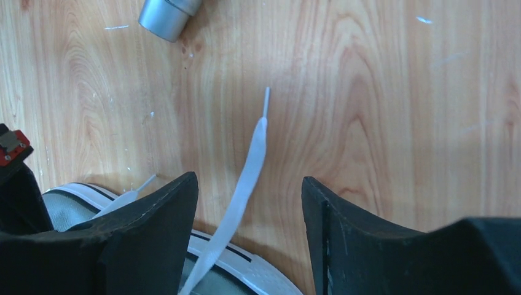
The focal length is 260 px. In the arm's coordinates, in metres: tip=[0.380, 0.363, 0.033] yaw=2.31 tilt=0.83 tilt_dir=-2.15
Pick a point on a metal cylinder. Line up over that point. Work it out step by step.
Metal cylinder: pixel (165, 13)
Spot straight below the gripper: (256, 172)
Offset right in the image: about -0.048 m
Offset up in the image: about 0.095 m
Image right, in the arm's axes = (cos(yaw), sin(yaw)) = (cos(2.31), sin(2.31)) = (-0.674, 0.739)
Image up, in the arm's axes = (-sin(yaw), cos(yaw)) = (-0.739, -0.674)
Move = offset right * image right + offset up * image up = -0.048 * (-0.674, 0.739) + 0.095 * (-0.739, -0.674) = (-0.038, -0.100) m
New position = tip + move = (0.380, 0.363) + (-0.038, -0.100) = (0.342, 0.263) m
Length of the move = sqrt((-0.038)^2 + (-0.100)^2) = 0.107 m
Already lined up (within 0.02 m)? 0.107 >= 0.02, so no
